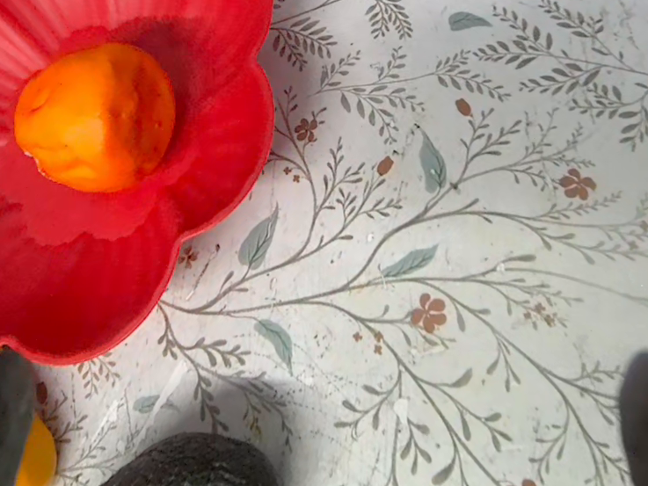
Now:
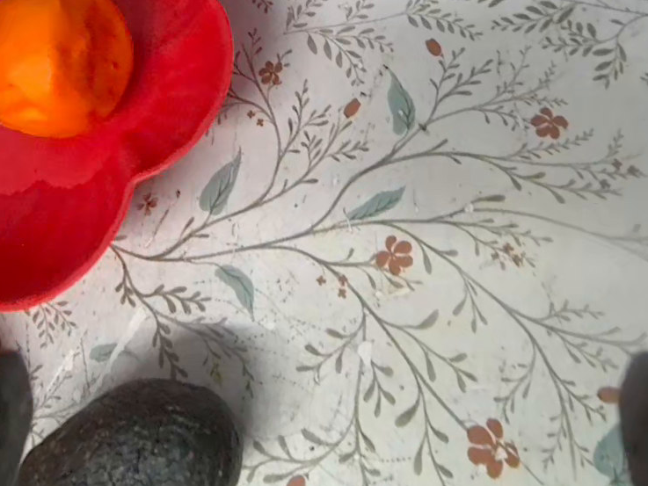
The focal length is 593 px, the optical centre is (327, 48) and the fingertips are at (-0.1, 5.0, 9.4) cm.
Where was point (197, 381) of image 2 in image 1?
[238, 435]
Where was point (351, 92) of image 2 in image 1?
[384, 150]
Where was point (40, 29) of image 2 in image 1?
[92, 92]
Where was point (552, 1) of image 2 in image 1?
[578, 63]
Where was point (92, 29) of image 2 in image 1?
[140, 90]
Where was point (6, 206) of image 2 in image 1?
[53, 257]
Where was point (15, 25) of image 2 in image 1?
[69, 88]
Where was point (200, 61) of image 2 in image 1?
[240, 120]
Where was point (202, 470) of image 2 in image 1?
out of view
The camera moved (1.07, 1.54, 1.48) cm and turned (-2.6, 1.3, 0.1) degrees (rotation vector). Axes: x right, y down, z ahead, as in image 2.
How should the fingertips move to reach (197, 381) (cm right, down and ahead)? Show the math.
Same point in image 1: (238, 435)
Lens distortion: small
Without the rotation = (238, 435) rotated by (2.6, -1.3, -0.1) degrees = (228, 399)
Shift in x = 228 - 197 = 31 px
Pixels from centre = 228 - 327 = -99 px
Depth = (focal length × move right - pixels from centre × move ahead) / shift = (593 × 1.07 - (-99) × 1.48) / 31 = (634.51 - (-146.52)) / 31 = 781.03 / 31 = 25.2 cm
Right of the camera ≈ -5.5 cm
Down from the camera ≈ 13.3 cm
From the fingertips = (right, down, depth) - fingertips = (-5.5, 13.3, 25.2) - (-0.1, 5.0, 9.4) = (-5.4, 8.3, 15.8) cm
Between the fingers? no
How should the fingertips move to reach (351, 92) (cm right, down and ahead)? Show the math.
Same point in image 1: (384, 150)
Lens distortion: small, but non-square pixels can throw off triangulation
Estimated depth ≈ 29.8 cm
Right of the camera = (x - centre x) × depth / focal length = (351 - 327) × 29.8 / 593 = 1.2 cm
Down from the camera = (y - centre y) × depth / focal length = (92 - 48) × 29.8 / 593 = 2.2 cm
From the fingertips = (right, down, depth) - fingertips = (1.2, 2.2, 29.8) - (-0.1, 5.0, 9.4) = (1.3, -2.8, 20.4) cm
Between the fingers? no
